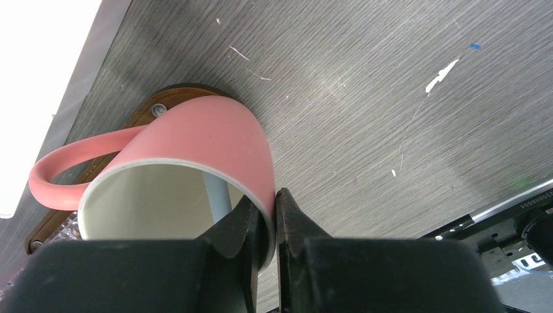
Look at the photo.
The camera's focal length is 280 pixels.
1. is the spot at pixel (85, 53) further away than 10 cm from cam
Yes.
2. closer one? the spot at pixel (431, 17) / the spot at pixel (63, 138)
spot at pixel (431, 17)
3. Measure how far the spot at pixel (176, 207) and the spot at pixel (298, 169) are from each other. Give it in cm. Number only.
12.6
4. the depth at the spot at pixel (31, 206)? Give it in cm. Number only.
29.6
